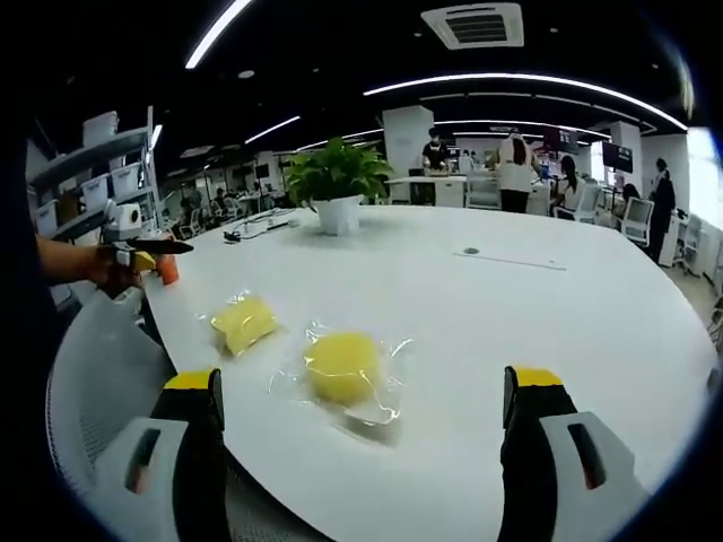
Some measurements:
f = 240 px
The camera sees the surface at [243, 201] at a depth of 5283 mm.
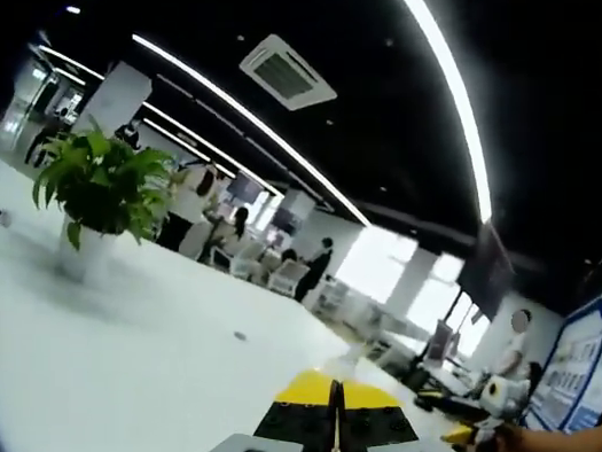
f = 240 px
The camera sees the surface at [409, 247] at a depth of 4896 mm.
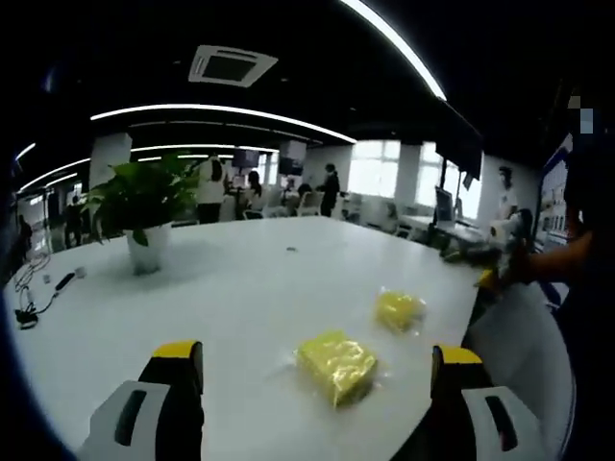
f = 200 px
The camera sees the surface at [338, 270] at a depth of 586 mm.
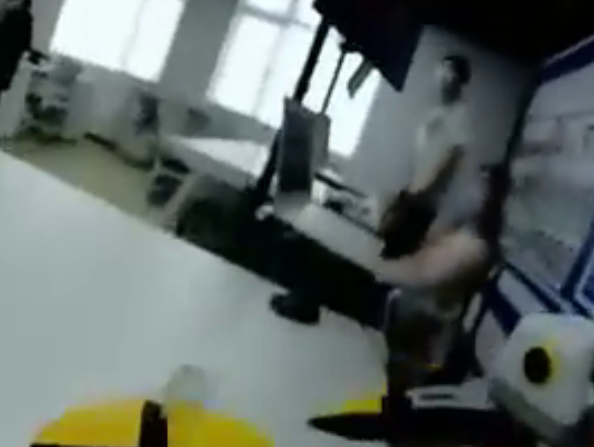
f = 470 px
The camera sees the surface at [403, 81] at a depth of 1293 mm.
